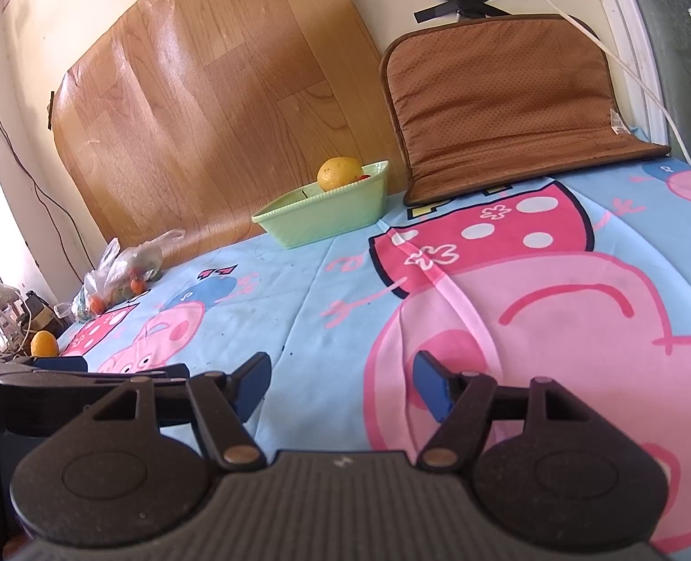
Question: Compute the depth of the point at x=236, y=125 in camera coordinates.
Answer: 48.8 cm

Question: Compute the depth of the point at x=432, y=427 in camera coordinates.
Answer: 12.8 cm

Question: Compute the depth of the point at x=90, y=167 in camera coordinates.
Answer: 57.7 cm

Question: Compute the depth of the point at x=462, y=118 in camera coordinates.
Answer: 42.0 cm

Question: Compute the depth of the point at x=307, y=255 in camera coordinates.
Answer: 35.3 cm

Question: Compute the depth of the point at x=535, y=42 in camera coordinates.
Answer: 33.1 cm

